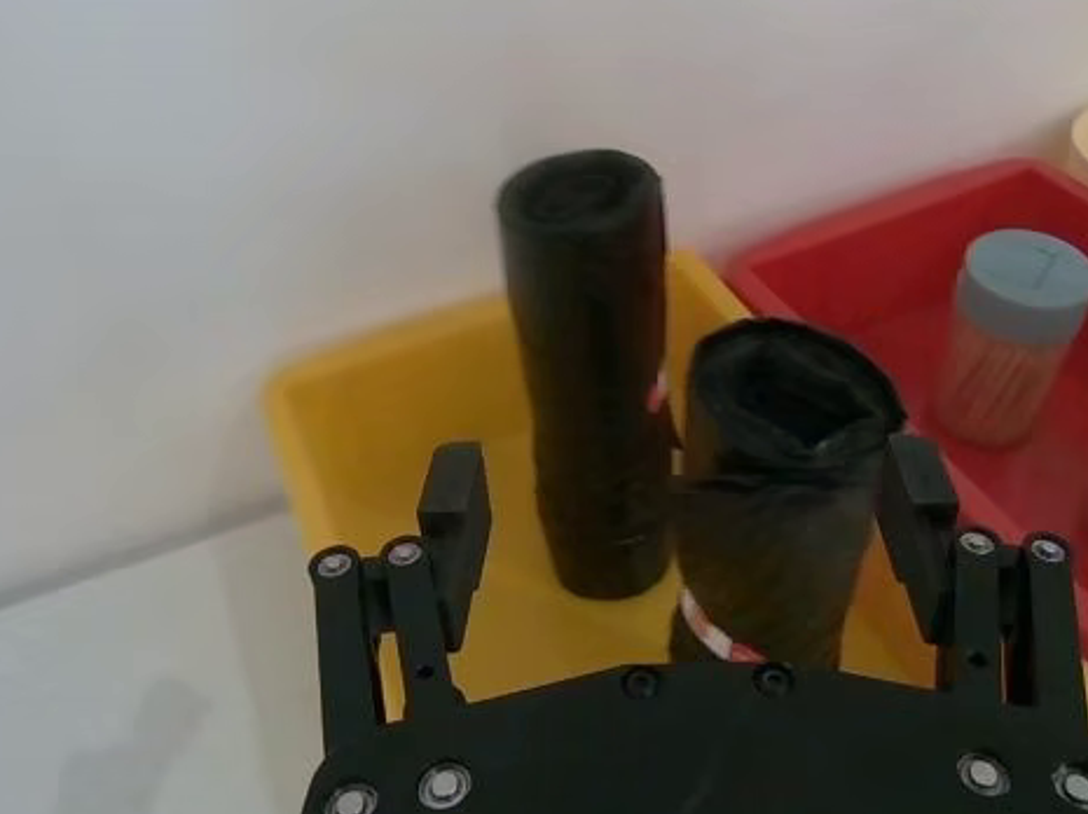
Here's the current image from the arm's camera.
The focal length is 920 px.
Would the slimmer black roll @ (581,216) make it through a 10 centimeters-wide passage?
yes

Work out how far the slimmer black roll @ (581,216) is from the yellow bin @ (363,410). Answer in a sentence.
It's about 15.0 centimeters.

At what distance from the camera does the yellow bin appear? Tell me briefly.
35.7 centimeters or so.

